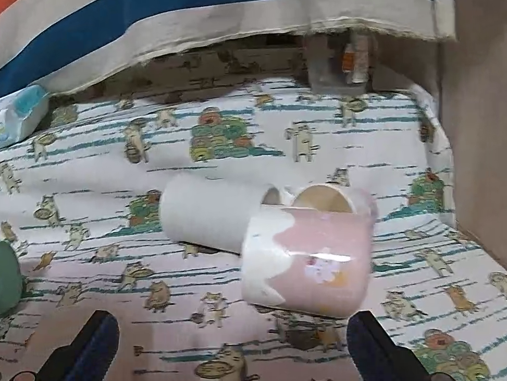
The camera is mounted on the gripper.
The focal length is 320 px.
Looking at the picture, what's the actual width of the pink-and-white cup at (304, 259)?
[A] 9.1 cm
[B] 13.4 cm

A

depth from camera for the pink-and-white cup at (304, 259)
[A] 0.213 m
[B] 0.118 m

A

